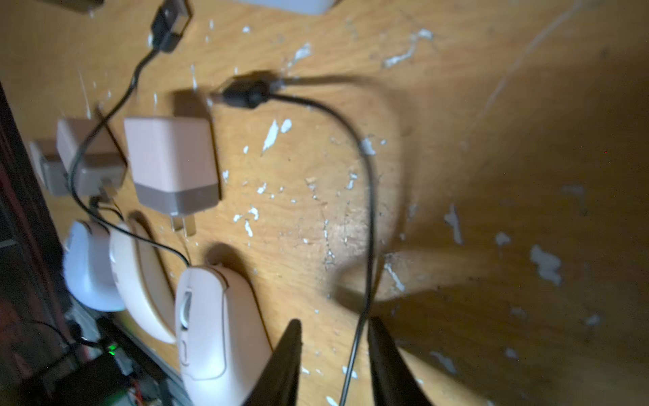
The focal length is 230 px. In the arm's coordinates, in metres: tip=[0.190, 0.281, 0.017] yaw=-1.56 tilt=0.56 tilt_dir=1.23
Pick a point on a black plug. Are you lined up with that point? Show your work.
Black plug: pixel (170, 23)
Going straight down, the gripper lands at: (343, 311)
Error right in the picture: about -0.093 m
Error up in the picture: about 0.121 m
Picture right, in the arm's axes = (cos(yaw), sin(yaw)) = (cos(-1.56), sin(-1.56)) = (0.011, -1.000)
Picture up, in the arm's axes = (-sin(yaw), cos(yaw)) = (1.000, 0.011)
Move = error right * picture right + error up * picture up = -0.093 * (0.011, -1.000) + 0.121 * (1.000, 0.011) = (0.120, 0.094) m
New position = tip + move = (0.190, 0.281) + (0.120, 0.094) = (0.310, 0.375) m
Length of the move = sqrt(0.120^2 + 0.094^2) = 0.152 m
Lined up (within 0.02 m)? 0.152 >= 0.02, so no
